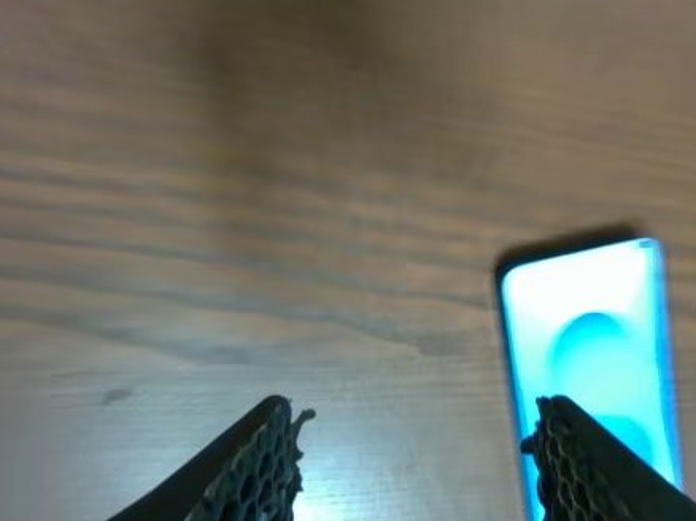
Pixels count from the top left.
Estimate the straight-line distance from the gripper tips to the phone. 5.6 inches from the fingertips.
